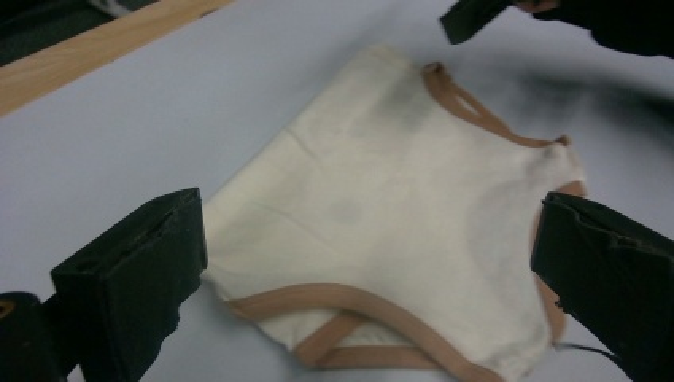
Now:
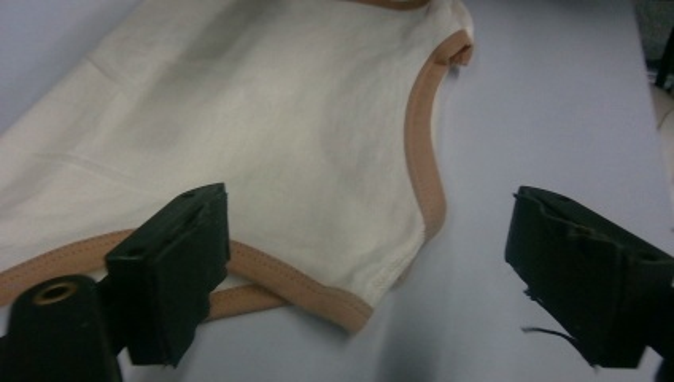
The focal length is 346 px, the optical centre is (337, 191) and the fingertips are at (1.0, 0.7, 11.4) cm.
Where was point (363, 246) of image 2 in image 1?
[502, 338]
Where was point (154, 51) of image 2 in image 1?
[339, 138]
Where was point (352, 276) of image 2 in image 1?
[497, 361]
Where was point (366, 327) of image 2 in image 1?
out of view
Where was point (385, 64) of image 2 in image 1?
[514, 192]
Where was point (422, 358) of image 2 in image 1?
out of view
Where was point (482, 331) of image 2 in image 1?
out of view
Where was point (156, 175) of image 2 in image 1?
[347, 244]
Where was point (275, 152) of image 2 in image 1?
[434, 246]
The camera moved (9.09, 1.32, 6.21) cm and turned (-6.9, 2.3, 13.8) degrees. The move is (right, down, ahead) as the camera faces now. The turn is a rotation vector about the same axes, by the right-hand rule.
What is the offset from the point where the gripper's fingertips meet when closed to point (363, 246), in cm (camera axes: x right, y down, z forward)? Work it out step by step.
Match in image 1: (502, 338)
Lens distortion: small
With the camera's turn undone = (502, 338) rotated by (6.9, -2.3, -13.8) degrees = (504, 250)
Parallax in x = 504 − 363 = 141 px
Pixels from centre = 504 − 337 = 167 px
Depth = (focal length × move right − pixels from centre × move ahead) ÷ parallax = (346 × 9.09 − 167 × 6.21) ÷ 141 = (3145.14 − 1037.07) ÷ 141 = 2108.07 ÷ 141 = 15.0 cm
Right of the camera = (x − centre x) × depth ÷ focal length = (363 − 337) × 15.0 ÷ 346 = 1.1 cm
Down from the camera = (y − centre y) × depth ÷ focal length = (246 − 191) × 15.0 ÷ 346 = 2.4 cm
From the fingertips = (right, down, depth) − fingertips = (1.1, 2.4, 15.0) − (1.0, 0.7, 11.4) = (0.1, 1.7, 3.6) cm
Is that point where the fingertips would close? no
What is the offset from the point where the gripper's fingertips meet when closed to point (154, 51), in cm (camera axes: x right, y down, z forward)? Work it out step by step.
Match in image 1: (339, 138)
Lens distortion: small
With the camera's turn undone = (339, 138) rotated by (6.9, -2.3, -13.8) degrees = (307, 97)
Parallax in x = 307 − 154 = 153 px
Pixels from centre = 307 − 337 = -30 px
Depth = (focal length × move right − pixels from centre × move ahead) ÷ parallax = (346 × 9.09 − (-30) × 6.21) ÷ 153 = (3145.14 − (-186.3)) ÷ 153 = 3331.44 ÷ 153 = 21.8 cm
Right of the camera = (x − centre x) × depth ÷ focal length = (154 − 337) × 21.8 ÷ 346 = -11.5 cm
Down from the camera = (y − centre y) × depth ÷ focal length = (51 − 191) × 21.8 ÷ 346 = -8.8 cm
From the fingertips = (right, down, depth) − fingertips = (-11.5, -8.8, 21.8) − (1.0, 0.7, 11.4) = (-12.5, -9.5, 10.4) cm
Is that point where the fingertips would close? no
